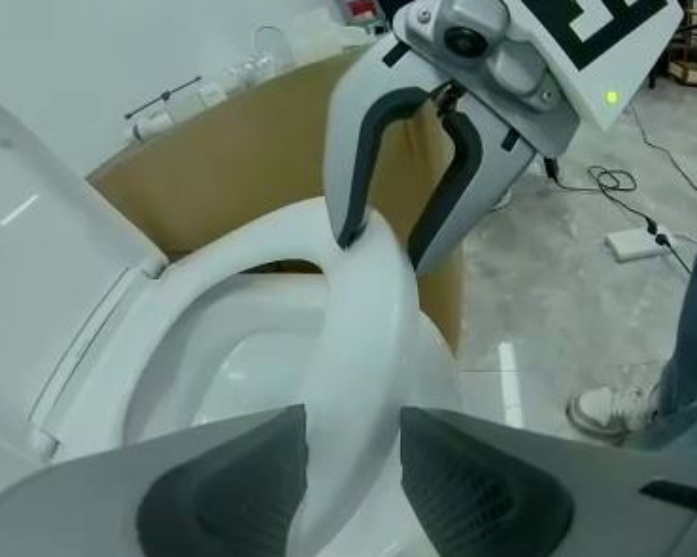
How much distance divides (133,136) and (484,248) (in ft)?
3.416

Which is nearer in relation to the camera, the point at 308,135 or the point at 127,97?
the point at 308,135

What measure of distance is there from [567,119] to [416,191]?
217 millimetres

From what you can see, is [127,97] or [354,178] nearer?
[354,178]

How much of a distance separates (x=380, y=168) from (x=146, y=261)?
430 mm

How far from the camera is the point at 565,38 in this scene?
0.227ft

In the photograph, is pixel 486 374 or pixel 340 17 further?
pixel 340 17

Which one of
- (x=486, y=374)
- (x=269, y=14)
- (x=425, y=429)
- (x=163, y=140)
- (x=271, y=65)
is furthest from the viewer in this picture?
(x=269, y=14)

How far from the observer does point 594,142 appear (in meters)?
1.116

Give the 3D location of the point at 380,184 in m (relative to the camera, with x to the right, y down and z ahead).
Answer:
(0.036, -0.108, 0.314)

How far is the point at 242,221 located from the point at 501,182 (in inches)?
14.51

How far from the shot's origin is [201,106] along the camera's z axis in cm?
44.2

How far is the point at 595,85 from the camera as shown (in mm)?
75

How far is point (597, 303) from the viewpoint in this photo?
0.641 meters

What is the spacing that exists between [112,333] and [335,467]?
0.458 m

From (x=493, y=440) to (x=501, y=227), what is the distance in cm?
102.3

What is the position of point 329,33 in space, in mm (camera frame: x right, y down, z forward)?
(-38, -455, 429)

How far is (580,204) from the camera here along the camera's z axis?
88.3cm

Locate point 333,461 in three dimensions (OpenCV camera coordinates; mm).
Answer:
(-6, 72, 101)

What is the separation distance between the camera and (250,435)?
71 mm

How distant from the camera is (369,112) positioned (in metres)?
0.122

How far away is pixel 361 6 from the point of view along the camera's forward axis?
2.192m

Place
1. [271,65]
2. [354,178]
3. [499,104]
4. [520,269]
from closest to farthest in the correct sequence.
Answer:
1. [499,104]
2. [354,178]
3. [271,65]
4. [520,269]
